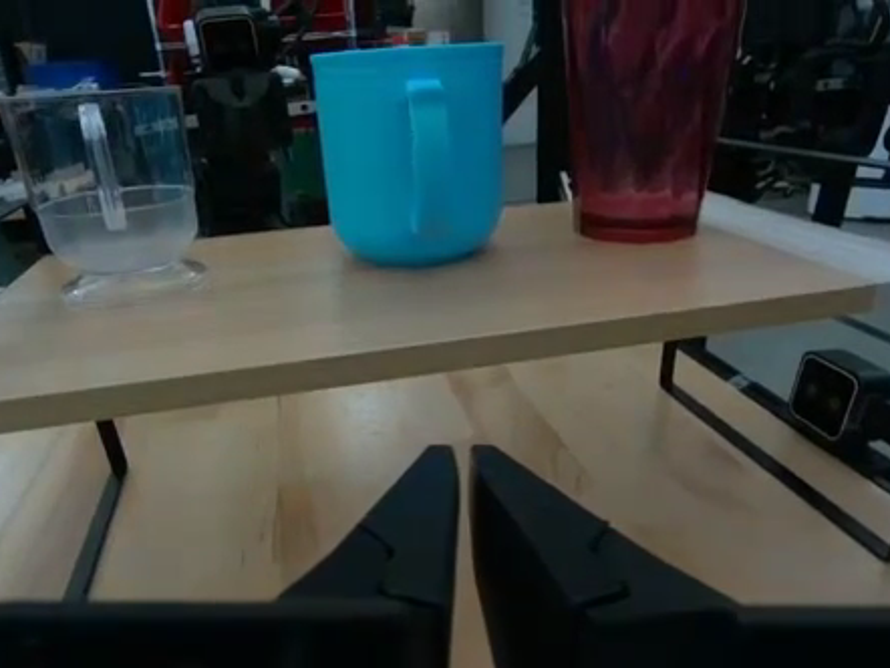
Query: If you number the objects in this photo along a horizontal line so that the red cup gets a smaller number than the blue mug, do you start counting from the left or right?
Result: Right.
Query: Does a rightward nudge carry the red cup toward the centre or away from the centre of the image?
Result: Away from the centre.
